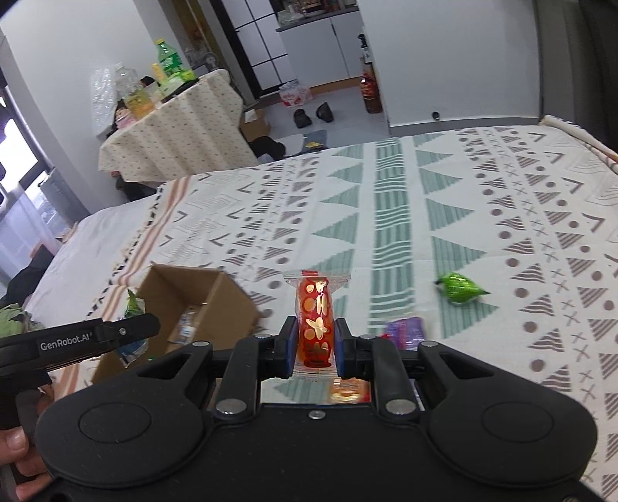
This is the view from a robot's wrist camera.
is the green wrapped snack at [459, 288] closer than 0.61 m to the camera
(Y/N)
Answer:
Y.
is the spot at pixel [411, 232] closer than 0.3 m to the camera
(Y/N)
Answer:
N.
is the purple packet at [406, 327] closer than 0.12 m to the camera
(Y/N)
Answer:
N.
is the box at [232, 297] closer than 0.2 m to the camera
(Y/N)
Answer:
N.
